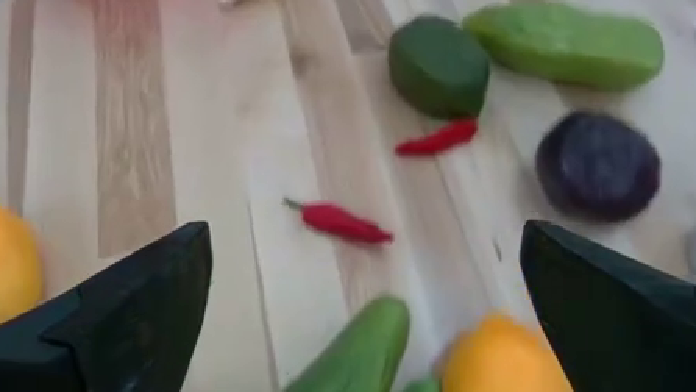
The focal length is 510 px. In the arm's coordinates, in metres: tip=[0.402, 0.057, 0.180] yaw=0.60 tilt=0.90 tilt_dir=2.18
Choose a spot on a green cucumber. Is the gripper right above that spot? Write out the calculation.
Green cucumber: at (337, 375)
Where the gripper would land: (348, 360)
Error right in the picture ≈ -0.006 m
Error up in the picture ≈ -0.007 m
Picture right, in the arm's axes = (cos(yaw), sin(yaw)) = (cos(0.60), sin(0.60)) = (0.825, 0.565)
Picture up, in the arm's axes = (-sin(yaw), cos(yaw)) = (-0.565, 0.825)
Move = error right × picture right + error up × picture up = -0.006 × (0.825, 0.565) + (-0.007) × (-0.565, 0.825) = (-0.001, -0.009) m
Target = tip + move = (0.402, 0.057) + (-0.001, -0.009) = (0.401, 0.048) m
Length of the move = √((-0.001)² + (-0.009)²) = 0.009 m
Lined up (within 0.02 m)? 0.009 < 0.02, so yes
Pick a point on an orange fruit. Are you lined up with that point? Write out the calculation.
Orange fruit: at (500, 383)
Where the gripper would land: (348, 360)
Error right in the picture ≈ 0.065 m
Error up in the picture ≈ -0.012 m
Picture right, in the arm's axes = (cos(yaw), sin(yaw)) = (cos(0.60), sin(0.60)) = (0.825, 0.565)
Picture up, in the arm's axes = (-sin(yaw), cos(yaw)) = (-0.565, 0.825)
Move = error right × picture right + error up × picture up = 0.065 × (0.825, 0.565) + (-0.012) × (-0.565, 0.825) = (0.060, 0.027) m
Target = tip + move = (0.402, 0.057) + (0.060, 0.027) = (0.462, 0.084) m
Length of the move = √(0.060² + 0.027²) = 0.066 m
Lined up (within 0.02 m)? 0.066 ≥ 0.02, so no
